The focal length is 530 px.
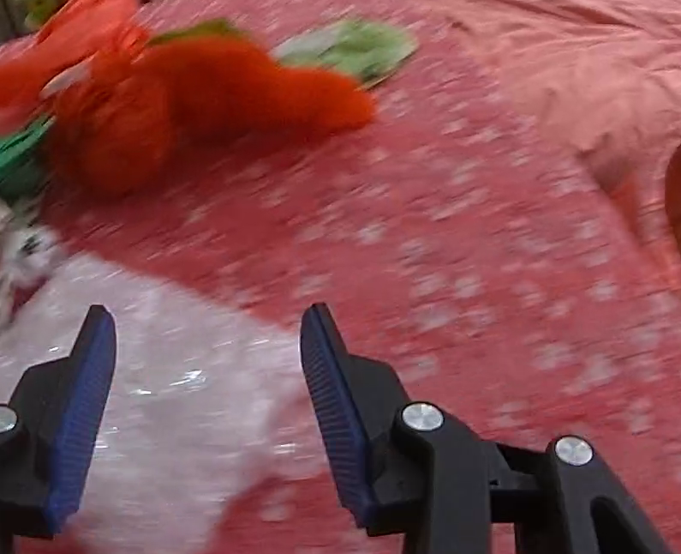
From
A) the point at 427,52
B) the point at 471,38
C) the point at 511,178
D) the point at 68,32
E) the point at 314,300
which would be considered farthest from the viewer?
the point at 471,38

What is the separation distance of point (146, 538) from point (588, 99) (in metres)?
0.790

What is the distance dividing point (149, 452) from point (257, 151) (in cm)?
17.4

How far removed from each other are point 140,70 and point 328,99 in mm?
91

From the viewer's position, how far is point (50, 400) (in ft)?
0.254

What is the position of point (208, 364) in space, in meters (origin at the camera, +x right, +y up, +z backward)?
(-0.043, -0.029, -0.170)

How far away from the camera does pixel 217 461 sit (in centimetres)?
15.4

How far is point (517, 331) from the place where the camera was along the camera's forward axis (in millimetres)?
195

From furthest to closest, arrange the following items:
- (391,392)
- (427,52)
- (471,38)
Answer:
(471,38) → (427,52) → (391,392)

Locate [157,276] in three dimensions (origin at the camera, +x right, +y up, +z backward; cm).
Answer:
(-7.8, -0.1, -21.7)

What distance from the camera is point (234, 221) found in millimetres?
237

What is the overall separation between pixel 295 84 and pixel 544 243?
13.4cm

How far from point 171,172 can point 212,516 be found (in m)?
0.180

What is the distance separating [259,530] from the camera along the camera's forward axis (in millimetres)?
149

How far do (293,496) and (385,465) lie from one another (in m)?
0.091

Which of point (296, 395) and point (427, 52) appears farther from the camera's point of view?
point (427, 52)

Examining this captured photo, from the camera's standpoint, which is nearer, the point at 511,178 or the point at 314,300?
the point at 314,300

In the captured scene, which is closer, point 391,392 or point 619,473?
point 391,392

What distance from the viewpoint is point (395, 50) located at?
326 millimetres

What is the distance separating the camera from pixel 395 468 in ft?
0.255

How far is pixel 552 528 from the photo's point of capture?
0.068 metres

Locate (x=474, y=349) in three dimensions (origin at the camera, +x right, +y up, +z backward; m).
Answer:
(0.050, -0.027, -0.191)

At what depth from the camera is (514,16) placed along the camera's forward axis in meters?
0.965
